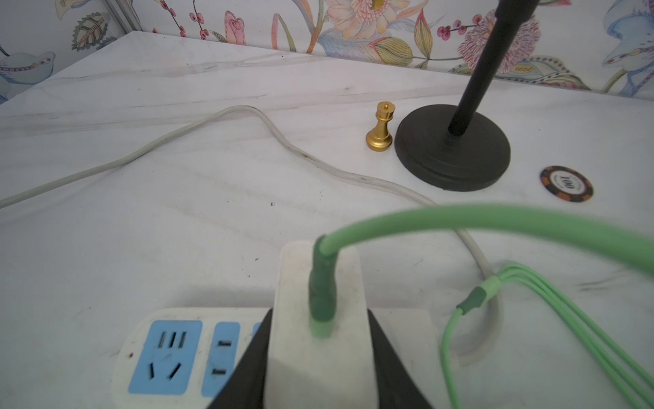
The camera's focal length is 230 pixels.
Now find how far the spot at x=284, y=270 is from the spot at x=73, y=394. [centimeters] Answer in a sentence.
The straight-line distance between the spot at x=73, y=394 and the spot at x=284, y=270 is 18.5 centimeters.
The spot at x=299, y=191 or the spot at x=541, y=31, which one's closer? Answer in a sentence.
Between the spot at x=541, y=31 and the spot at x=299, y=191, the one closer to the camera is the spot at x=299, y=191.
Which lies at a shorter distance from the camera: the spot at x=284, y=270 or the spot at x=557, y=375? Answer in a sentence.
In this photo, of the spot at x=284, y=270 and the spot at x=557, y=375, the one closer to the camera is the spot at x=284, y=270.
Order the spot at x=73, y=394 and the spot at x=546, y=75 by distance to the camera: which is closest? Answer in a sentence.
Looking at the spot at x=73, y=394 and the spot at x=546, y=75, the camera sits closer to the spot at x=73, y=394.
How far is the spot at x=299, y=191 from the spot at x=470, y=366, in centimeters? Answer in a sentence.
The segment joining the spot at x=299, y=191 and the spot at x=470, y=366 has a length of 17.9 centimeters.
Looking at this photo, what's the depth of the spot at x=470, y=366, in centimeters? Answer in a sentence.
From the look of it, the spot at x=470, y=366 is 14.7 centimeters from the camera.
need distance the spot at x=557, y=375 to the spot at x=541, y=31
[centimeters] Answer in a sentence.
The real-world distance between the spot at x=557, y=375 and the spot at x=541, y=31 is approximately 37.3 centimeters.
